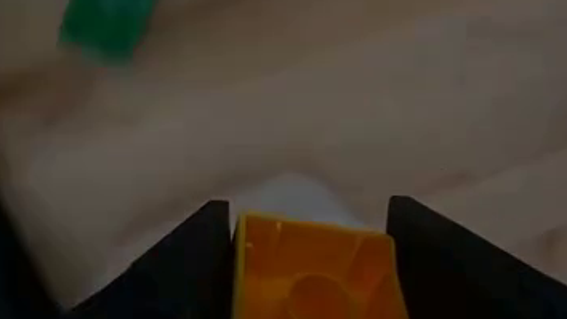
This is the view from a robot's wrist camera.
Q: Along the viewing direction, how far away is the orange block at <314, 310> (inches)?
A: 3.5 inches, roughly.
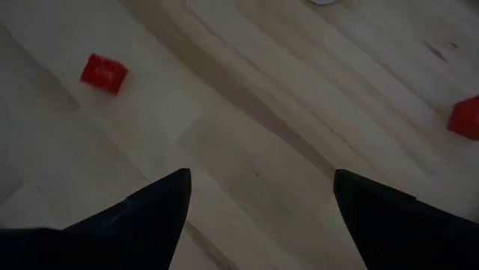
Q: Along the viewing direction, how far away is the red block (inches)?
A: 9.7 inches, roughly.
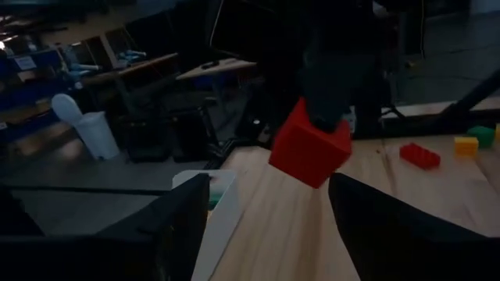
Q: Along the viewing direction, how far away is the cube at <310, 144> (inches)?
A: 4.5 inches, roughly.
